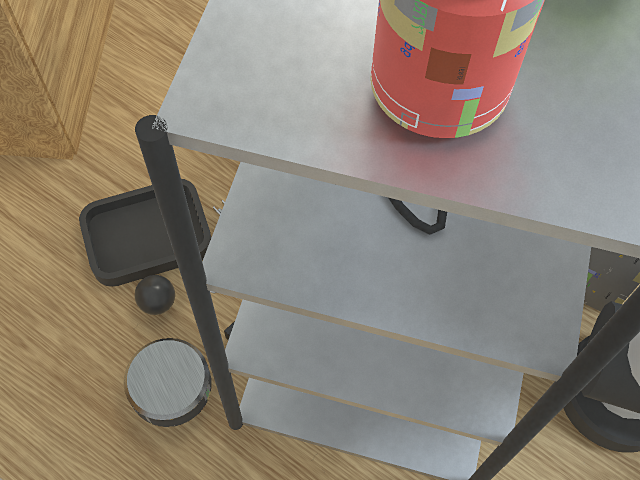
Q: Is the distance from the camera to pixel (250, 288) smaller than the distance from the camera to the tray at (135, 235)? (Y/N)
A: Y.
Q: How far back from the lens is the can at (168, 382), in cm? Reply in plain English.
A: The distance between the lens and the can at (168, 382) is 80.6 cm.
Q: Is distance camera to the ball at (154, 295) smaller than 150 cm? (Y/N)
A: Y.
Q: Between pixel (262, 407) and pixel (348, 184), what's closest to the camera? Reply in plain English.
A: Between pixel (262, 407) and pixel (348, 184), the one that comes first in depth is pixel (348, 184).
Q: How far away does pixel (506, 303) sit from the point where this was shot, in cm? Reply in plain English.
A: From the lens, pixel (506, 303) is about 51.5 cm away.
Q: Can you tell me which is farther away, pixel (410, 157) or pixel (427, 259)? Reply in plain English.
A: In this photo, of pixel (410, 157) and pixel (427, 259), the more distant one is pixel (427, 259).
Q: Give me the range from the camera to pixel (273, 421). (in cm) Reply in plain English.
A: The distance from the camera to pixel (273, 421) comes out to 81.5 cm.
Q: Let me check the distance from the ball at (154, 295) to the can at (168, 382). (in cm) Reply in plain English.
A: Measured in 3D, the distance from the ball at (154, 295) to the can at (168, 382) is 9.4 cm.
